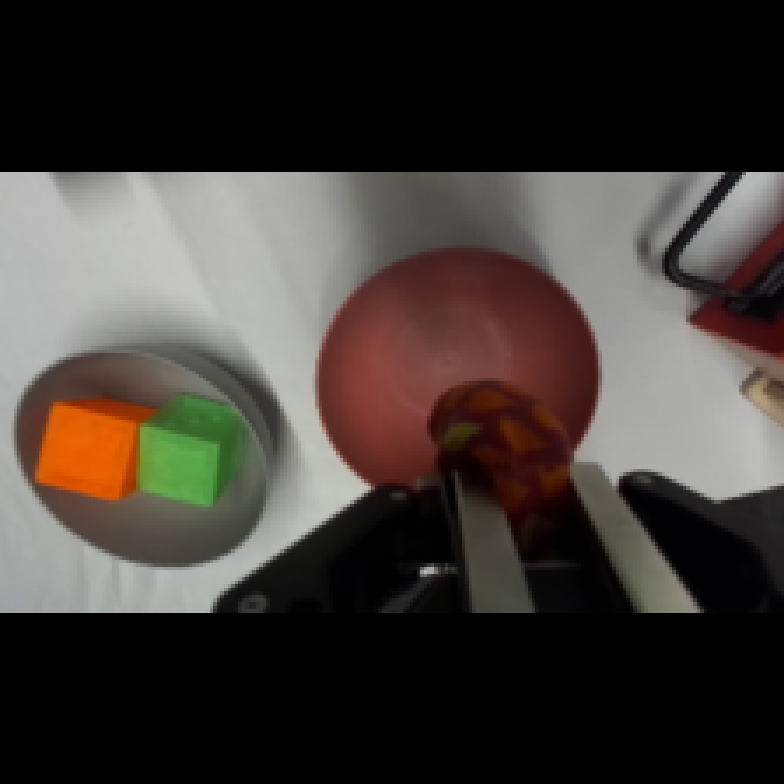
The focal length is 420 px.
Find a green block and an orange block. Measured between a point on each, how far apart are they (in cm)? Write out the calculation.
Green block: at (190, 449), depth ≈ 29.5 cm
Orange block: at (92, 446), depth ≈ 28.4 cm
Gap across the image ≈ 6.0 cm
Depth gap = 29.5 - 28.4 = 1.1 cm
Total distance = sqrt(gap across the image^2 + depth gap^2) = sqrt(6.0^2 + 1.1^2) = 6.1 cm
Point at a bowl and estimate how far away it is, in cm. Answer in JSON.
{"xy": [141, 530], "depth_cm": 34.3}
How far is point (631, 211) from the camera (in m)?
0.27
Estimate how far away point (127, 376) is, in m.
0.32
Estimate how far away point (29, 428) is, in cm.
28.8
